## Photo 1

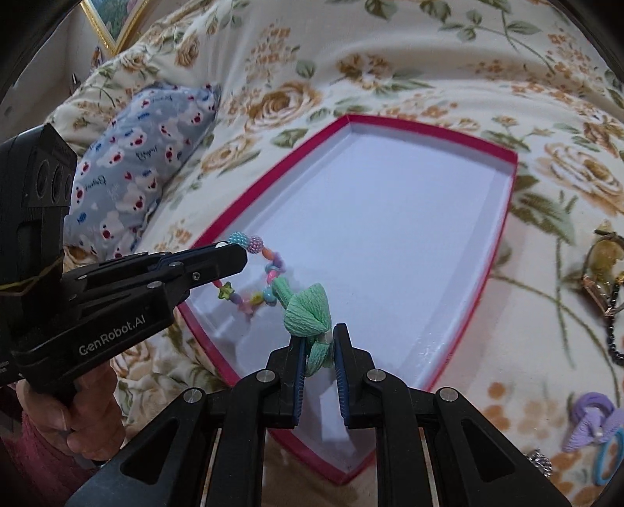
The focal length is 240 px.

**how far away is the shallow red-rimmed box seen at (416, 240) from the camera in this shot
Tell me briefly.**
About 0.167 m.

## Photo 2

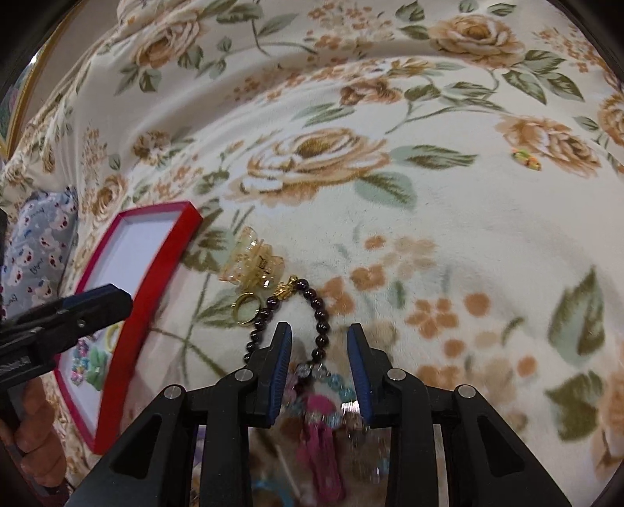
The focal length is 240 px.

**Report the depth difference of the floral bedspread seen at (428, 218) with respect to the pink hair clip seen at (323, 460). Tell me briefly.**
Around 0.053 m deeper.

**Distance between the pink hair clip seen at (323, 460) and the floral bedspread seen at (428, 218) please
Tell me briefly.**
That's roughly 0.149 m.

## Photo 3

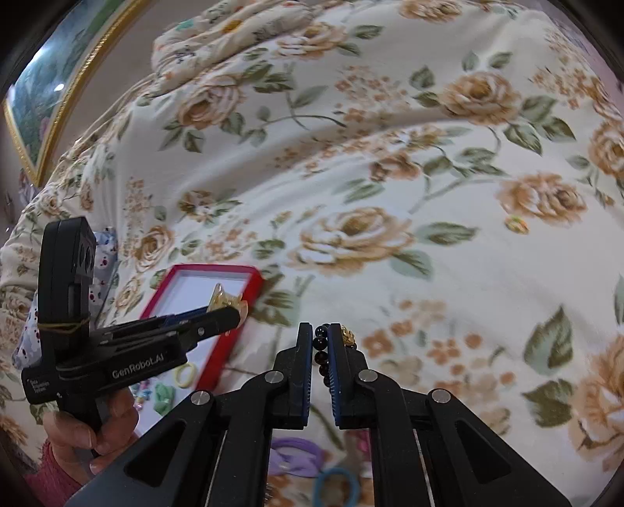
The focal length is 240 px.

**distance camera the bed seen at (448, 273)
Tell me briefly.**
Somewhere near 0.207 m.

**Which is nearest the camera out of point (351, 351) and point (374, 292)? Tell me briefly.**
Pretty sure it's point (351, 351).

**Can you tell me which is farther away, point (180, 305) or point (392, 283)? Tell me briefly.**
The farther one is point (180, 305).

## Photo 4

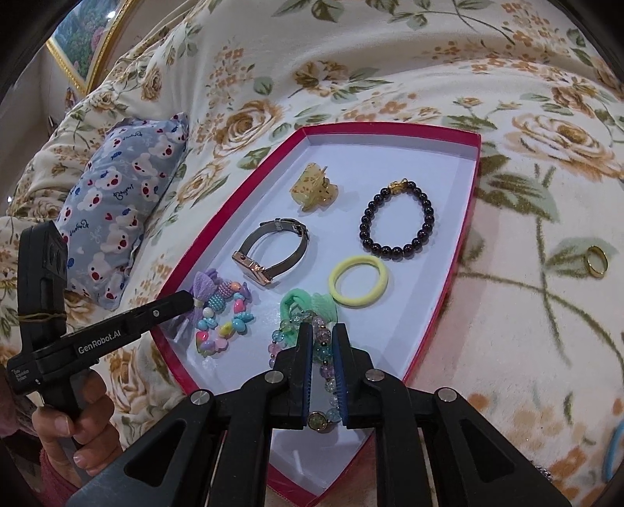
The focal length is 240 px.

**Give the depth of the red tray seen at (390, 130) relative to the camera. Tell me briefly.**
0.209 m, roughly.

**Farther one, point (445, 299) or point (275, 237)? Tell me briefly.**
Probably point (275, 237).

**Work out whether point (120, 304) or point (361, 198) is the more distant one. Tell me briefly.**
That's point (120, 304).

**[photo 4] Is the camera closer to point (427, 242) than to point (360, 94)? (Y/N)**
Y

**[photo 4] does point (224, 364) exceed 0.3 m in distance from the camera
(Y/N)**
N

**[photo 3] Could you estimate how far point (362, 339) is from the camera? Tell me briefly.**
Roughly 0.206 m.

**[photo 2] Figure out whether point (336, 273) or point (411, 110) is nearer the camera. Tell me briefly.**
Point (336, 273) is nearer the lens.

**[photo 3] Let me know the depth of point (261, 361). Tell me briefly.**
Point (261, 361) sits about 0.234 m away.

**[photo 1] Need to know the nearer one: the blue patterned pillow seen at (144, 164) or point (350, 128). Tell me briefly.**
It looks like point (350, 128) is nearer.

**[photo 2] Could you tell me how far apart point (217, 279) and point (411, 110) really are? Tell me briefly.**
About 0.261 m apart.

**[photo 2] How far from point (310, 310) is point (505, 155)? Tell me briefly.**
Around 0.208 m, point to point.

